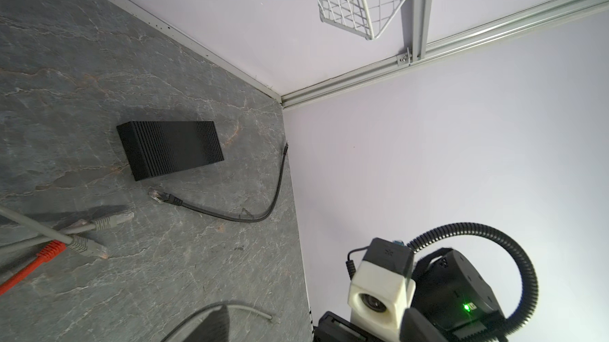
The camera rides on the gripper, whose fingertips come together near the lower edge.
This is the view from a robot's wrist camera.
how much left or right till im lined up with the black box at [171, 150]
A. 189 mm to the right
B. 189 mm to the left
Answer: B. 189 mm to the left
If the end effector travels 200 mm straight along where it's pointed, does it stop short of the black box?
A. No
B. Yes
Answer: B. Yes
